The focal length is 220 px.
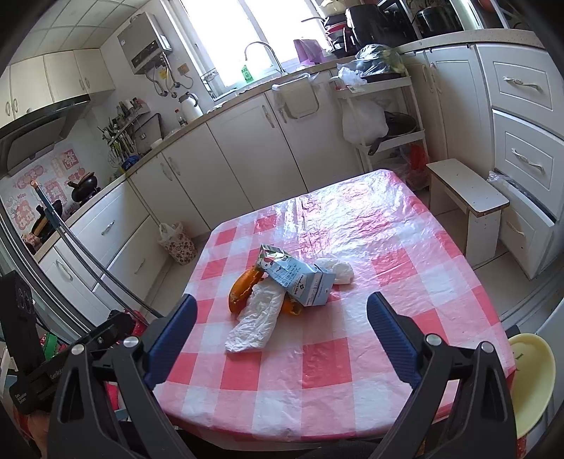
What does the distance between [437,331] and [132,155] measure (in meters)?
1.938

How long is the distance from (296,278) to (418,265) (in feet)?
0.548

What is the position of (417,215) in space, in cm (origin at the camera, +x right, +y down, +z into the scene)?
(23.0, -3.6, 31.7)

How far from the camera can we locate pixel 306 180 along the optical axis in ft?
4.095

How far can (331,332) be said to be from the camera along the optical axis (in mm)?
236

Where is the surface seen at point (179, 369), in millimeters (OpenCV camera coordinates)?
(-158, 204, 263)

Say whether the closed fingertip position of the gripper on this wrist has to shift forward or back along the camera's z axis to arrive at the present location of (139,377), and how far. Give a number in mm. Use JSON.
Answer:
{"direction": "back", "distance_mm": 81}

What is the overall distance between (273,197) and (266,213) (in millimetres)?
811

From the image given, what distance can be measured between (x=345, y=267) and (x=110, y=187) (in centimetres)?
149.9

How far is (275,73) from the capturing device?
4.174ft

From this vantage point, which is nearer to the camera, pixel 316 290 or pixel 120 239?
pixel 316 290

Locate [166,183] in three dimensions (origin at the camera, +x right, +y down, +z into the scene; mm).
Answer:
(-774, -358, 1275)

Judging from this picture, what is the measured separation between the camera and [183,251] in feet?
4.587

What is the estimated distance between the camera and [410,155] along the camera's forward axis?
936 mm

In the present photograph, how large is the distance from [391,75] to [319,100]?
15.90 inches

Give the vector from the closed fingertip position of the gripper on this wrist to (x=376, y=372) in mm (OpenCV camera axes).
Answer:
(95, 101, 44)

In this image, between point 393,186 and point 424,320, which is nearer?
point 424,320

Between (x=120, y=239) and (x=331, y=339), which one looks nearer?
(x=331, y=339)

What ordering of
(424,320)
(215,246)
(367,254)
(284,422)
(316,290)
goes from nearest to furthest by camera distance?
(284,422), (424,320), (316,290), (367,254), (215,246)

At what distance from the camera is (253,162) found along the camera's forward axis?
120.3cm

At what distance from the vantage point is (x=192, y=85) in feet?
4.309

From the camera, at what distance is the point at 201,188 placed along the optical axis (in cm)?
130.9

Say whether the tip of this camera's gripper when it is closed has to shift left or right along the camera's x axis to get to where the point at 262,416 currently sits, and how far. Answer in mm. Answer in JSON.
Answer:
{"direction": "left", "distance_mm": 22}

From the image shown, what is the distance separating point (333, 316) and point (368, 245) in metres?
0.130

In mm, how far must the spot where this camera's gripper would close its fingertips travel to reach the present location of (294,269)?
149

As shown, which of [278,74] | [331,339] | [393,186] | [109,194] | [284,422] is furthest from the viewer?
[278,74]

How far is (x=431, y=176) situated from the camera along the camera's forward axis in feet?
2.305
